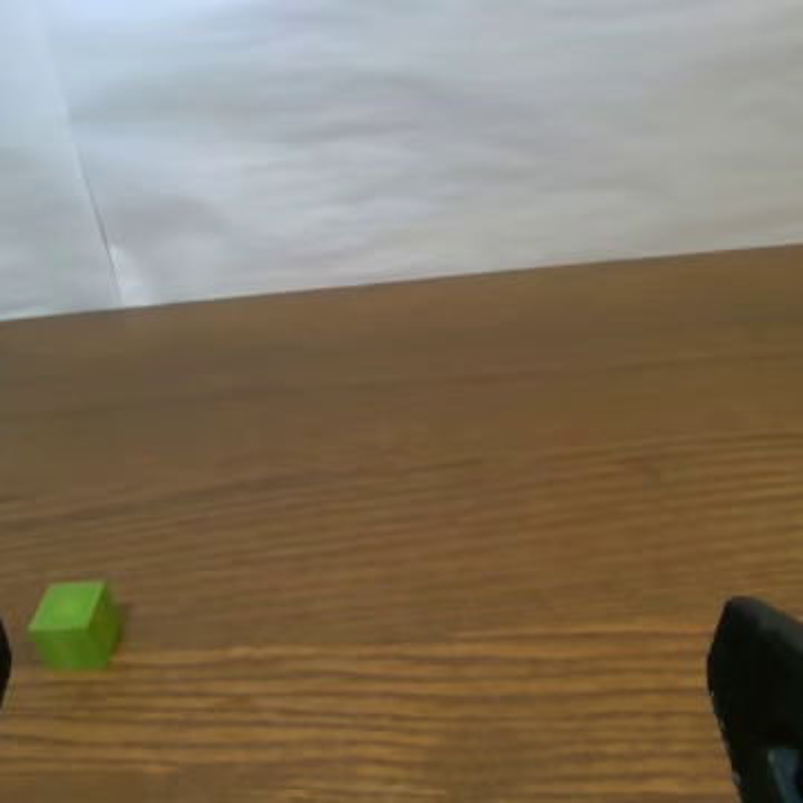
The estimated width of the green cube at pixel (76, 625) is 38 millimeters.
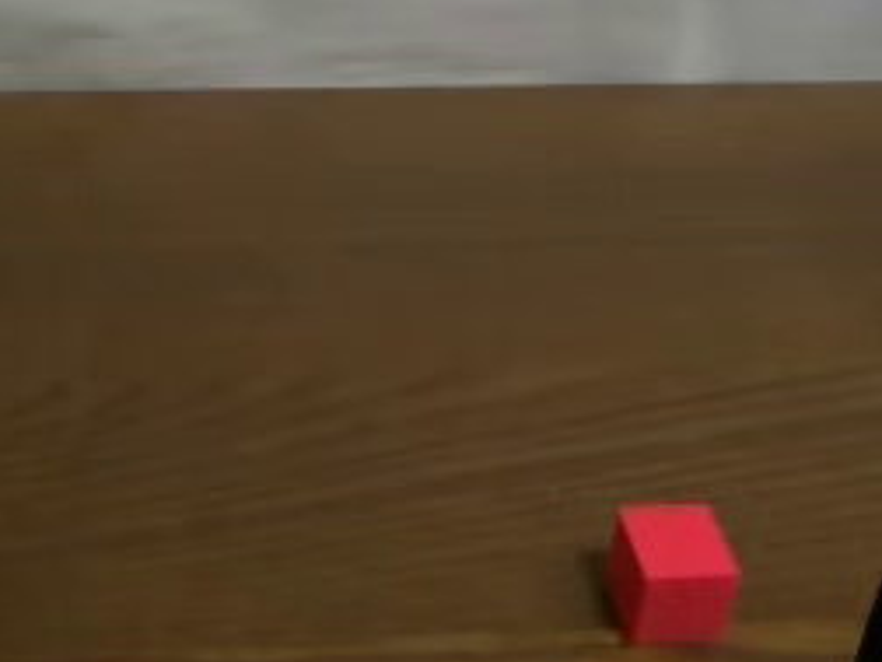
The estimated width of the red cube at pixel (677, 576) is 34 millimeters.
